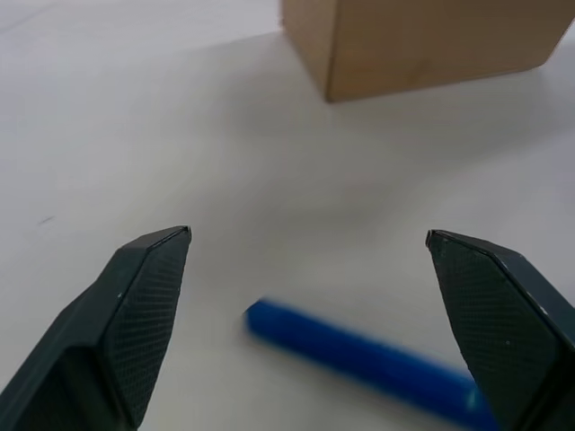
Pixel [407, 369] — depth? In millimeters, please. Return JSON. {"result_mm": 107}
From the camera, how far is pixel [353, 113]? In millimeters, please. Return JSON. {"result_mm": 185}
Need depth of pixel [391, 416] from the camera. In millimeters, please. Return JSON. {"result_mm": 102}
distance pixel [157, 352] and pixel [353, 113]
In millimeters, please. Return JSON. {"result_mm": 150}
Seen from the camera, which is farther off, pixel [157, 352] or pixel [378, 329]? Return JSON. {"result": "pixel [378, 329]"}
